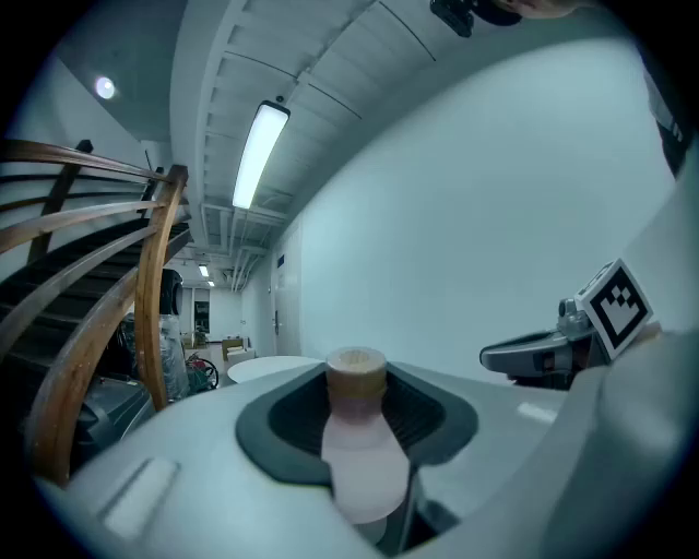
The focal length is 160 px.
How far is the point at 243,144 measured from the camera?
3.390 feet

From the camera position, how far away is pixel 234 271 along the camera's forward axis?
3.383 m

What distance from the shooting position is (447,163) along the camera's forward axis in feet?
1.735

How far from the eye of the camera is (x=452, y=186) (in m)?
0.521

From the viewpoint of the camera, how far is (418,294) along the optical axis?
624 mm

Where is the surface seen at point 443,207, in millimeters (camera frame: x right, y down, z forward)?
(353, -275, 553)

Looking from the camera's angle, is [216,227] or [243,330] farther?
[243,330]

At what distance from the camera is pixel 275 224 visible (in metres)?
1.981

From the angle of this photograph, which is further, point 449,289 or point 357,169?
point 357,169

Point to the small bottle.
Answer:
(362, 458)

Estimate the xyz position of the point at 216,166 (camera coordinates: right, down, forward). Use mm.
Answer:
(-1313, -1115, 1162)

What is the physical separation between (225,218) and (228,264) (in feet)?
6.498

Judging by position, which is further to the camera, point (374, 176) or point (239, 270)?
point (239, 270)

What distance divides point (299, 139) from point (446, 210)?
1346 millimetres

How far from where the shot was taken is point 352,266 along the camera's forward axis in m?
0.940

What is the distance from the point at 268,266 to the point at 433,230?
248.5cm

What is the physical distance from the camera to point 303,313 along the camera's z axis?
4.528ft

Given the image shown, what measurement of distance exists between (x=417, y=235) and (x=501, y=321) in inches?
17.20
